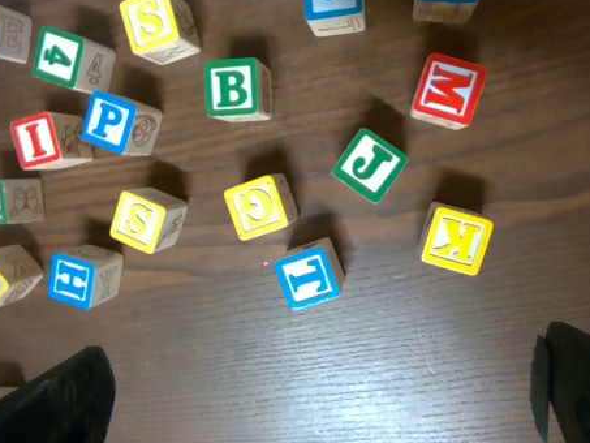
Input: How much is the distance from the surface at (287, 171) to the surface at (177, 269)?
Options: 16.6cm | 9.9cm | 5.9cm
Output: 9.9cm
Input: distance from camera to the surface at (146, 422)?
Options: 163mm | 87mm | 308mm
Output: 308mm
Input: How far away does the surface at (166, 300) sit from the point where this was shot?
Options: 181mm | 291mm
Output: 291mm
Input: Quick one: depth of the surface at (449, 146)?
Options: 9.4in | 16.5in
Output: 9.4in
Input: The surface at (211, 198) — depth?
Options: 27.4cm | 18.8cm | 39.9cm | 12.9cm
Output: 27.4cm
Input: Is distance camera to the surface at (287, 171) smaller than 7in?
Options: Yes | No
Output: No
